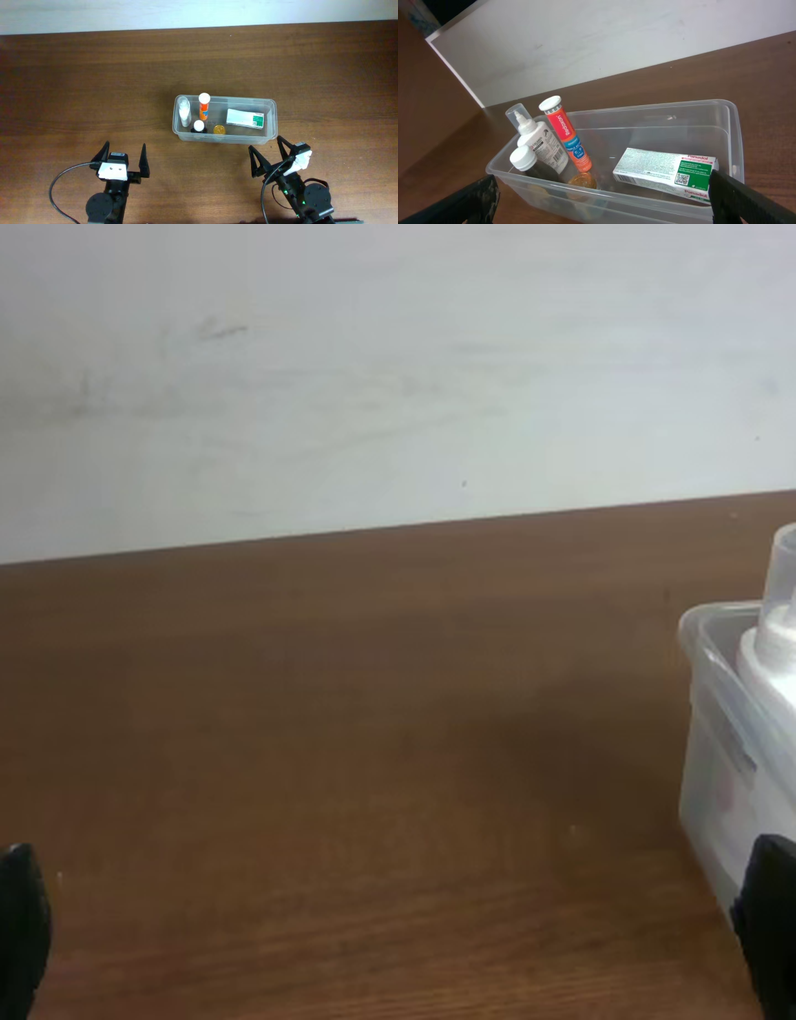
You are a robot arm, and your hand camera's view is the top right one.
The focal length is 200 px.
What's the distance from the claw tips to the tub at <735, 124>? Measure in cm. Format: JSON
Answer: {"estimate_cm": 15.5}
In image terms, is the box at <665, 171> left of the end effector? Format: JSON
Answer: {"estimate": false}
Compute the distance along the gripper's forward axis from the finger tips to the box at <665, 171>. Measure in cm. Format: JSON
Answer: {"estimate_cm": 12.3}
